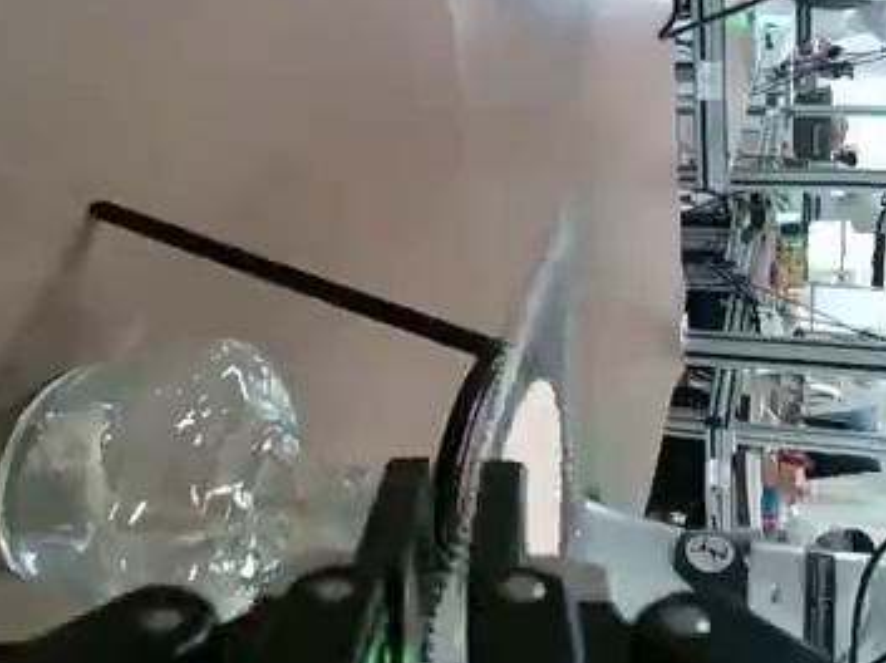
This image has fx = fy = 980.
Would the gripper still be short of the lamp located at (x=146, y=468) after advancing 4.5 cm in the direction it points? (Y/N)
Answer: Y.
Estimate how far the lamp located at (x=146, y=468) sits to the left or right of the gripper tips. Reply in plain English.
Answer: The side-to-side move that centers the gripper on the lamp located at (x=146, y=468) is 8.3 cm left.
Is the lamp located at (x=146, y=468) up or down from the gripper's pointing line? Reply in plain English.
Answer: In the tool frame, pointing straight at the lamp located at (x=146, y=468) requires the gripper to move down.
